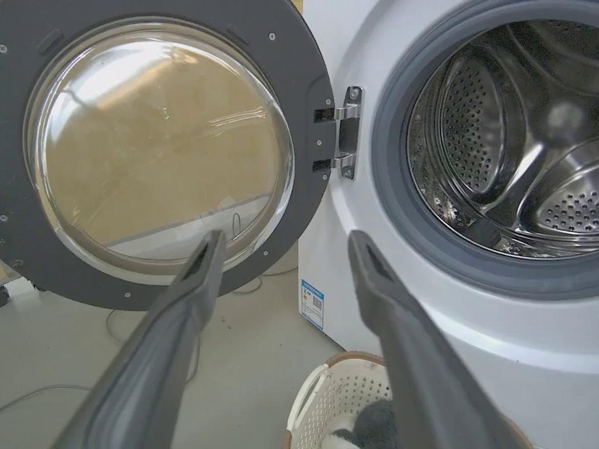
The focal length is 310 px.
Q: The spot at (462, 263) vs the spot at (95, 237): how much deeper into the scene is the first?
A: 88 millimetres
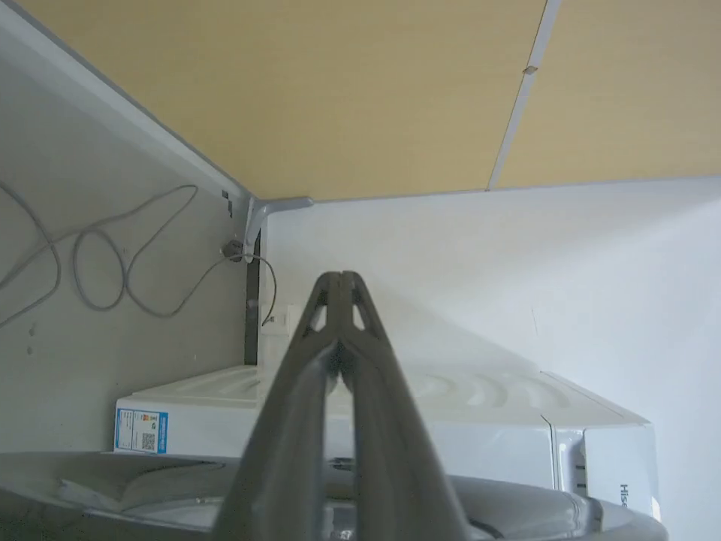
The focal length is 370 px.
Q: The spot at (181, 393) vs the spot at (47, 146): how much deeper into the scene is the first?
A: 174 millimetres
